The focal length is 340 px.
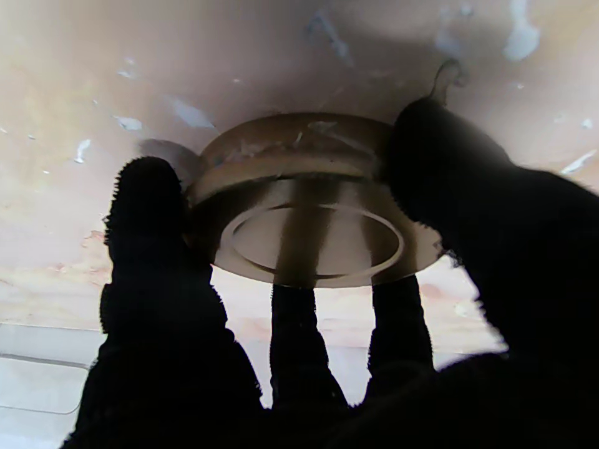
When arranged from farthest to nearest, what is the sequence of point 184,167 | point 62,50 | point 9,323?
point 9,323, point 184,167, point 62,50

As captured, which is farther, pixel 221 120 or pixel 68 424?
pixel 68 424

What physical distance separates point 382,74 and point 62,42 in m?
0.07

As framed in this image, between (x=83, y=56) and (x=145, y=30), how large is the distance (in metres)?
0.02

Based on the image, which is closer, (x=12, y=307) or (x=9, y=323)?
(x=12, y=307)

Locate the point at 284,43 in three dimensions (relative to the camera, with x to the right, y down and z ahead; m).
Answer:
(-0.003, -0.037, 0.070)

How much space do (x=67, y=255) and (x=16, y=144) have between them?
0.10 meters

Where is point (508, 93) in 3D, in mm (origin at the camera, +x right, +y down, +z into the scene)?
(48, -30, 80)

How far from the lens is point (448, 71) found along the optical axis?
7.6 centimetres

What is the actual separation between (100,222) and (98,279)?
9.0 cm

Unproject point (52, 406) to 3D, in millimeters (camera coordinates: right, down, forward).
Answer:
(-260, 192, 347)

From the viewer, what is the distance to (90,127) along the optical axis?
91 millimetres

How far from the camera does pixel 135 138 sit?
0.10 metres

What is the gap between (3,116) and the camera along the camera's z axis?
0.287ft

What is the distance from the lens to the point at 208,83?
0.259 feet

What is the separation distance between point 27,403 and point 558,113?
48.9 cm

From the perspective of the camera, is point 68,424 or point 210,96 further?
point 68,424

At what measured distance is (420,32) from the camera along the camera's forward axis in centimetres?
6.7

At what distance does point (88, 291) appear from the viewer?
24.3 centimetres

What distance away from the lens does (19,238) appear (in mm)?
161

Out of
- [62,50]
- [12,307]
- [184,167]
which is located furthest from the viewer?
[12,307]

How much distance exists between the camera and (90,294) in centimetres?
25.0

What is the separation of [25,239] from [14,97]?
11.0 centimetres
